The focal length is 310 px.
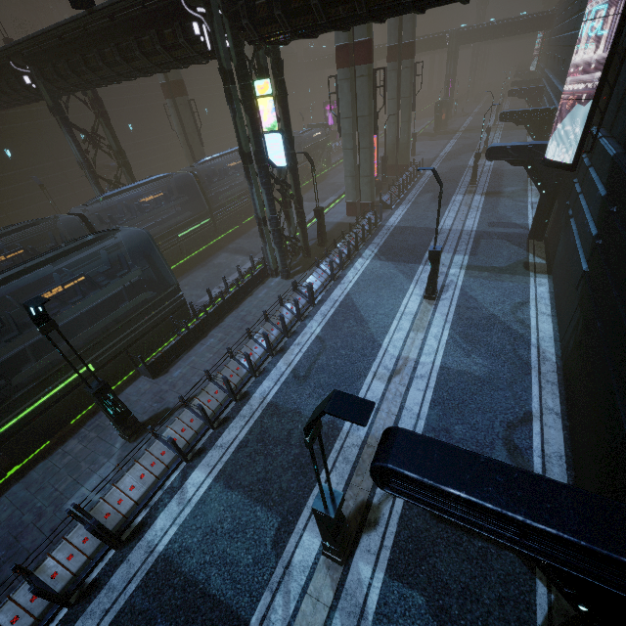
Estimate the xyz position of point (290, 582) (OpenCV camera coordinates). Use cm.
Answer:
(-51, 598, 694)

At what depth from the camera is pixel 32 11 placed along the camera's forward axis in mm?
60281

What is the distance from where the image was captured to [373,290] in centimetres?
1574

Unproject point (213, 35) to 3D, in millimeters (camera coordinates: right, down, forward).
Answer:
(-3777, -10548, 11906)

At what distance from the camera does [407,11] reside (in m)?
9.90

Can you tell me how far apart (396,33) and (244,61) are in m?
20.1

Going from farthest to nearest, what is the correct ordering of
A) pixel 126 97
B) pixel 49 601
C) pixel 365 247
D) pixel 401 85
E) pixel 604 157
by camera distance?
pixel 126 97
pixel 401 85
pixel 365 247
pixel 604 157
pixel 49 601

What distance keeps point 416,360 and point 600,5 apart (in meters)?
19.8

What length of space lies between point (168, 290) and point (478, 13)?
106 m

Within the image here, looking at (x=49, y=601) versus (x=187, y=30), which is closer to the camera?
(x=49, y=601)

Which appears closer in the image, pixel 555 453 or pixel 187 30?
pixel 555 453

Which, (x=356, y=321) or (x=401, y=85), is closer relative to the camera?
(x=356, y=321)

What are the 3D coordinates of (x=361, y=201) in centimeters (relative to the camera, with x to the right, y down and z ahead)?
(355, -814, 2295)

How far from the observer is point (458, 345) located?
1195cm

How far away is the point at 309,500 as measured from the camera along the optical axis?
8250 millimetres

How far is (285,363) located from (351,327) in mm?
3350

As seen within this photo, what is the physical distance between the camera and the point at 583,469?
24.5ft

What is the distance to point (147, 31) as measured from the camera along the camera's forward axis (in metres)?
12.9

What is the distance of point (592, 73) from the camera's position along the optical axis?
12094mm

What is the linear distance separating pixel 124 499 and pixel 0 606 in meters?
2.68

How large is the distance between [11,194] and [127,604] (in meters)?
33.8

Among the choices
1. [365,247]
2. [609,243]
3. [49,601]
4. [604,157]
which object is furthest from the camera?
[365,247]

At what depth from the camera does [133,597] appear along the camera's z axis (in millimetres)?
7102
